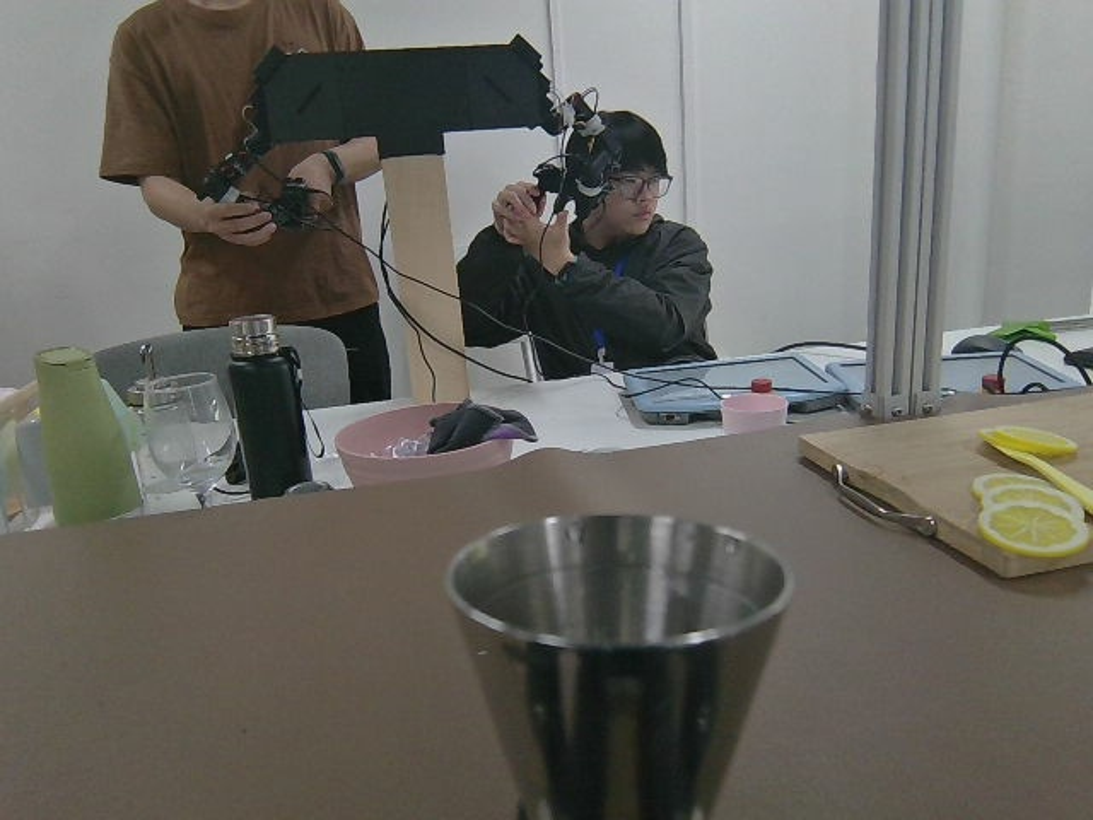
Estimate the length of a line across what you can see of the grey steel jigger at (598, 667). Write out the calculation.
Real span ≈ 8.3 cm
Endpoints: (475, 667), (762, 667)
Apparent span = 762 - 475 = 287 px
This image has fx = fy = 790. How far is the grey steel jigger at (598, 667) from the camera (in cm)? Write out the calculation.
Distance from the camera = focal length × real span / apparent span = 790 × 8.3 / 287 = 22.8 cm
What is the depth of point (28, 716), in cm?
40.9
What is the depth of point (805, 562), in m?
0.507
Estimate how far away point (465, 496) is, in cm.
65.4
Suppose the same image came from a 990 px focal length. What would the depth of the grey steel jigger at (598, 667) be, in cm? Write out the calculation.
Distance from the camera = focal length × real span / apparent span = 990 × 8.3 / 287 = 28.6 cm
